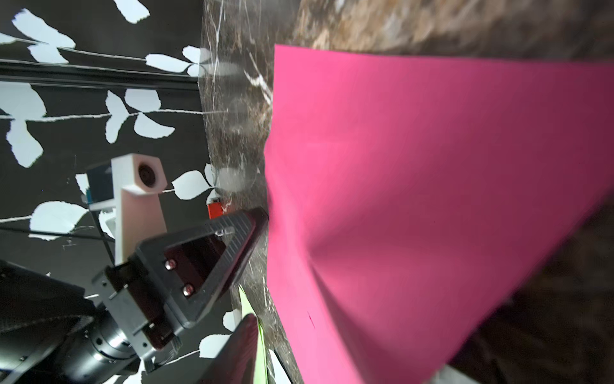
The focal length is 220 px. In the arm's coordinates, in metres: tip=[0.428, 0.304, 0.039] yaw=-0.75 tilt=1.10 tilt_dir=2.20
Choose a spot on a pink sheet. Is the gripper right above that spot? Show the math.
Pink sheet: pixel (440, 165)
Spot straight below the gripper: (337, 306)
Offset right in the image: about 0.034 m
Offset up in the image: about 0.067 m
Image right, in the arm's axes = (cos(yaw), sin(yaw)) = (cos(-0.75), sin(-0.75)) = (0.732, -0.682)
Image up, in the arm's axes = (-sin(yaw), cos(yaw)) = (0.682, 0.732)
Move = offset right * image right + offset up * image up = 0.034 * (0.732, -0.682) + 0.067 * (0.682, 0.732) = (0.071, 0.026) m
New position = tip + move = (0.428, 0.304) + (0.071, 0.026) = (0.499, 0.330) m
Distance to move = sqrt(0.071^2 + 0.026^2) = 0.076 m
Lined up (within 0.02 m)? 0.076 >= 0.02, so no
